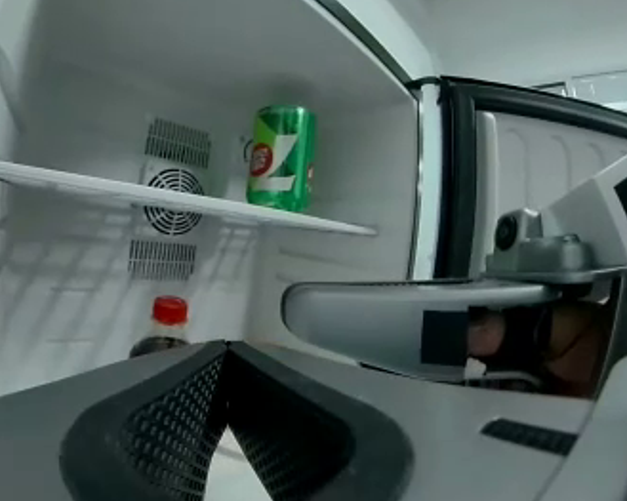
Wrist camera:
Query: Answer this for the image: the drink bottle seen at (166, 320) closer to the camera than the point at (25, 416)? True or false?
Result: False
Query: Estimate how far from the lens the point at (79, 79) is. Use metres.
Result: 0.193m
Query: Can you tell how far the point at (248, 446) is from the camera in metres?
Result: 0.100m
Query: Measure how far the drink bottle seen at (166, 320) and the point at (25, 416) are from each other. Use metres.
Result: 0.178m
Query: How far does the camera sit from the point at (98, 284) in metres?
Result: 0.258m
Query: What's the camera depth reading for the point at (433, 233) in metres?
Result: 0.317m
